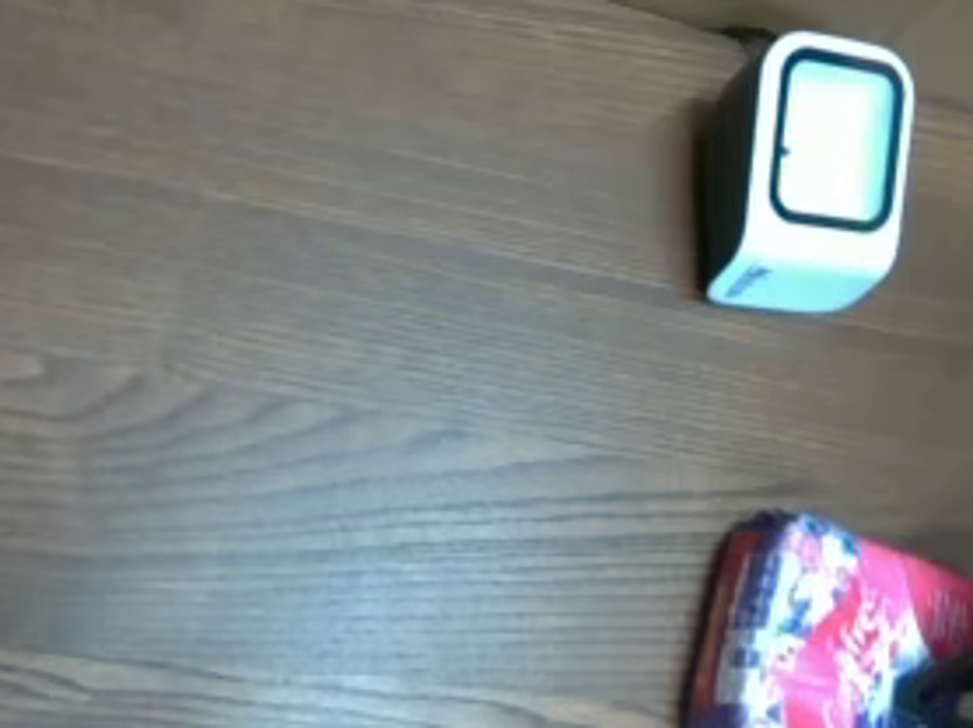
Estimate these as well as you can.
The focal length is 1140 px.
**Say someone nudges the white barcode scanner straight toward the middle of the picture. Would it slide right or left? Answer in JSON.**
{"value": "left"}

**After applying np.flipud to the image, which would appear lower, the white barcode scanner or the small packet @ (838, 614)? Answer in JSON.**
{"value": "the white barcode scanner"}

